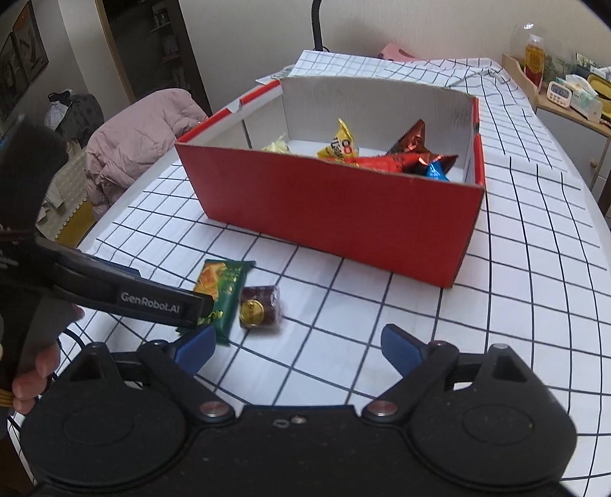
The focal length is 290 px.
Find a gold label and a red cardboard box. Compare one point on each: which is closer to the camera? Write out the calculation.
Gold label: pixel (251, 309), depth ≈ 21.3 cm
Red cardboard box: pixel (408, 225), depth ≈ 18.8 cm
Comparison: 18.8 < 21.3
Answer: red cardboard box
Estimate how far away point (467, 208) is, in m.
0.152
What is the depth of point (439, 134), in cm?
30.7
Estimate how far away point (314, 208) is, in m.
0.224
